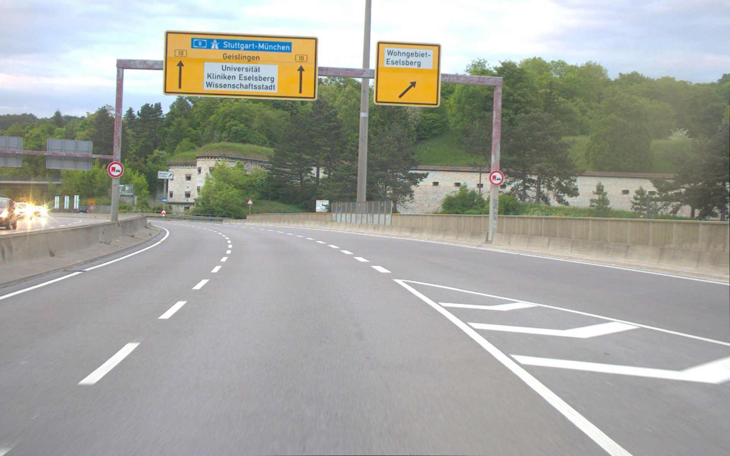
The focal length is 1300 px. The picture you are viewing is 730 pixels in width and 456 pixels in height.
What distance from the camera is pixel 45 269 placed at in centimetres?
2579

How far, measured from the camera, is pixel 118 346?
13648 millimetres

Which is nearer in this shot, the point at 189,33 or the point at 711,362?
the point at 711,362

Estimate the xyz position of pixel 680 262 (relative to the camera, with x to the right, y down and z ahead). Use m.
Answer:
(7.66, 0.94, 31.41)

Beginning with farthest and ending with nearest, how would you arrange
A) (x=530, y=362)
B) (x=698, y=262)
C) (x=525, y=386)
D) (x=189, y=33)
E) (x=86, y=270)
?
(x=189, y=33) > (x=698, y=262) > (x=86, y=270) > (x=530, y=362) > (x=525, y=386)

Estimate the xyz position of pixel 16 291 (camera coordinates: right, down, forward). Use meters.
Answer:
(-5.59, 1.09, 21.07)

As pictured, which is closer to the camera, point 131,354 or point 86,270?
point 131,354

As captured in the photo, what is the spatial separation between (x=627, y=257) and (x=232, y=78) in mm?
19675

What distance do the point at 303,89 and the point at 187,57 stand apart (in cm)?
449

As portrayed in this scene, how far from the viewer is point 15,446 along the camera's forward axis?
8213 mm

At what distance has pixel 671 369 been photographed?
12.2 meters

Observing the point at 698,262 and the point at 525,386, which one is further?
the point at 698,262

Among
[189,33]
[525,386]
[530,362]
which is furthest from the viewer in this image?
[189,33]

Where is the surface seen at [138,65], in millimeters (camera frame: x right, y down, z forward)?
(-8406, -5910, 48906)

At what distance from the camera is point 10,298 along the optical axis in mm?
19677

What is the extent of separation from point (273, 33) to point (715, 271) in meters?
26.6

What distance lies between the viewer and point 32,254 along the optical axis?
27.7 metres

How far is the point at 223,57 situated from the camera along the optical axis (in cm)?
4882

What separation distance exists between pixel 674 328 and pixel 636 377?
4814mm

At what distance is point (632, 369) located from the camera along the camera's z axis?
12.1 metres

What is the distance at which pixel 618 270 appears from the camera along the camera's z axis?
30129mm

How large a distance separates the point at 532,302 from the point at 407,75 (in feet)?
99.6

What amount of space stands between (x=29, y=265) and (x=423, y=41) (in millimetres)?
25999
